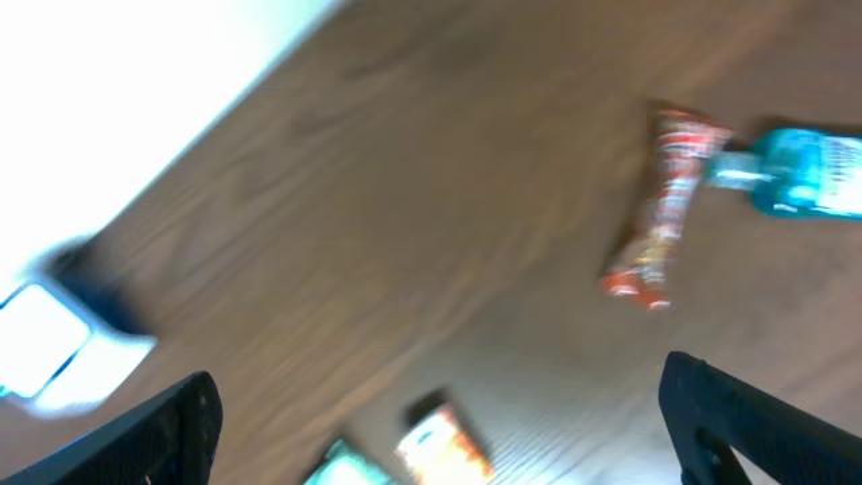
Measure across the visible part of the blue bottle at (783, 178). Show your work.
True size ~ 7.2 cm
Edge pixels: (783, 216), (785, 129)
Size in the image = sqrt((785 - 783)**2 + (216 - 129)**2) = 87 px
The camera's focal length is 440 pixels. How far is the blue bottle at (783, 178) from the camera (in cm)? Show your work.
Depth = focal length * true size / size in the image = 440 * 7.2 / 87 = 36.4 cm
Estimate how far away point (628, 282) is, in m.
0.393
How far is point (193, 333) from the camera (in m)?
0.477
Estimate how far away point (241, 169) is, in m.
0.485
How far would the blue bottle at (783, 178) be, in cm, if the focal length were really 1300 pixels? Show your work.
Depth = focal length * true size / size in the image = 1300 * 7.2 / 87 = 107.6 cm
